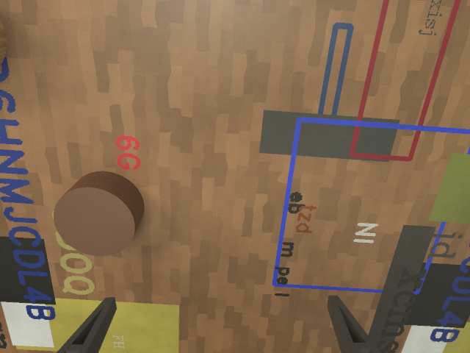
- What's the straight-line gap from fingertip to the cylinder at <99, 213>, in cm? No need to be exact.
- approx 13 cm
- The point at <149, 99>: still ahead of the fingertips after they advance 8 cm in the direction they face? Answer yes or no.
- Yes
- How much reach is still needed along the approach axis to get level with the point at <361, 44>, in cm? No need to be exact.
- Still 12 cm.
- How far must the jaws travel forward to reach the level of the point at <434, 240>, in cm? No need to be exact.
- Close to 12 cm.
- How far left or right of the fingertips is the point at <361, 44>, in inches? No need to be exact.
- Just about 3 in right.
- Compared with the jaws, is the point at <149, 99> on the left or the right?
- I'd say left.
